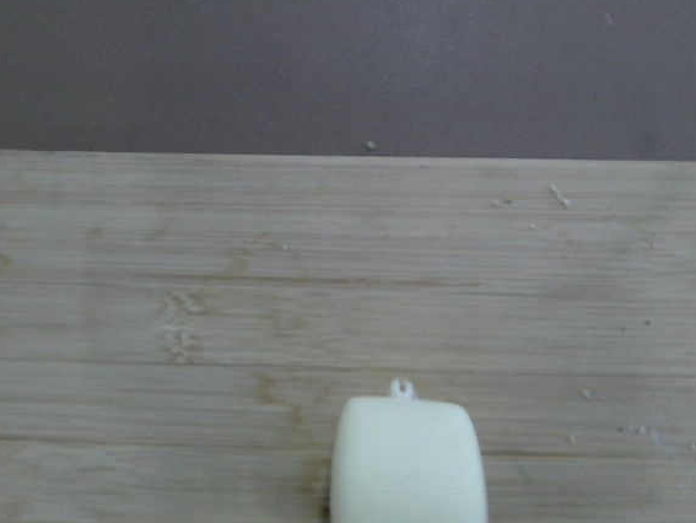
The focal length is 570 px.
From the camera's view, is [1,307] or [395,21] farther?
[395,21]

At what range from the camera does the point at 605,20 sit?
193 mm

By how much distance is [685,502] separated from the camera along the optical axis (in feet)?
0.521

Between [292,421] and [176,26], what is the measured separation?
0.139 m

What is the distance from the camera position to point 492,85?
0.191m

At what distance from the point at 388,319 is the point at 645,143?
106mm

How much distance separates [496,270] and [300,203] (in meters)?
0.062

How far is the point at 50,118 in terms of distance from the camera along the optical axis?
0.193 m

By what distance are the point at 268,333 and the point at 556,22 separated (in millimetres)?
143

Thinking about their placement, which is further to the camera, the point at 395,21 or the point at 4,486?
the point at 395,21

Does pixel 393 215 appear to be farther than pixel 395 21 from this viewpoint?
No

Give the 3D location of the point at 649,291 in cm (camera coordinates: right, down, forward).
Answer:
(8.9, 0.9, 16.6)

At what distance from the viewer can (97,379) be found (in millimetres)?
166

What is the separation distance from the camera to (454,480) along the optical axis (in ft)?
0.396

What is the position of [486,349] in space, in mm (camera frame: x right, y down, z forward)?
(40, 25, 165)

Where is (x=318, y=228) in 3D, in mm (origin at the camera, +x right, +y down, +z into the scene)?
(-9, -10, 170)

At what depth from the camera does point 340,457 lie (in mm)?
127

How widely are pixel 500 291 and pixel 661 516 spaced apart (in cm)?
7.6

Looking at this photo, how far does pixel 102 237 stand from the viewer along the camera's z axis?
0.171 metres

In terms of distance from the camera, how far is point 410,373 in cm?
16.4
